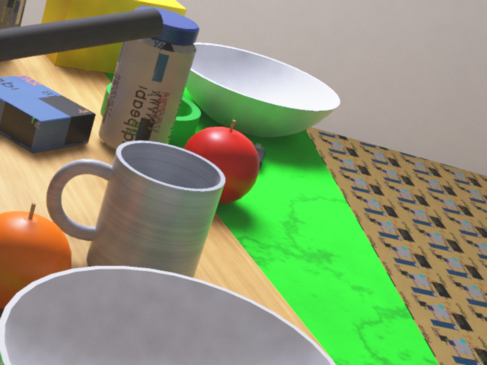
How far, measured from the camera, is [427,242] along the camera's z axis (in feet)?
11.262

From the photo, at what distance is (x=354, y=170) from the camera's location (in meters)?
3.907

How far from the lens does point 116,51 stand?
3.514 ft

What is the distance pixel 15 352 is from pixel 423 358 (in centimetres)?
31.3

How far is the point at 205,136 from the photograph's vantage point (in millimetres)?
819

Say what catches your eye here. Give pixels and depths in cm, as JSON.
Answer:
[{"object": "mug", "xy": [145, 207], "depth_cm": 63.7}, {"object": "jar", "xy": [150, 84], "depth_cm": 84.6}]

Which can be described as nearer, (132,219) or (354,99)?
(132,219)

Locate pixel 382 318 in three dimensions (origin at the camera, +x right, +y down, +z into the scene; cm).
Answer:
(10.1, 10.0, 74.1)

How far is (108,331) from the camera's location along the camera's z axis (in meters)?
0.571

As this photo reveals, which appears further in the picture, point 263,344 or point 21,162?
point 21,162

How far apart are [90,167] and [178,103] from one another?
231mm

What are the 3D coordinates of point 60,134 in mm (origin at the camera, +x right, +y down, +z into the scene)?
(-151, -40, 838)

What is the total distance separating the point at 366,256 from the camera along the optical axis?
2.752ft

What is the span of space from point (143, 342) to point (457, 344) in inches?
91.89

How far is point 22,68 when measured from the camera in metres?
1.010

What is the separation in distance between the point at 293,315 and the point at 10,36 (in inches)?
10.62

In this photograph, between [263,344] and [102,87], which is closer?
[263,344]

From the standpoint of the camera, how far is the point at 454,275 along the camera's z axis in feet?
10.631
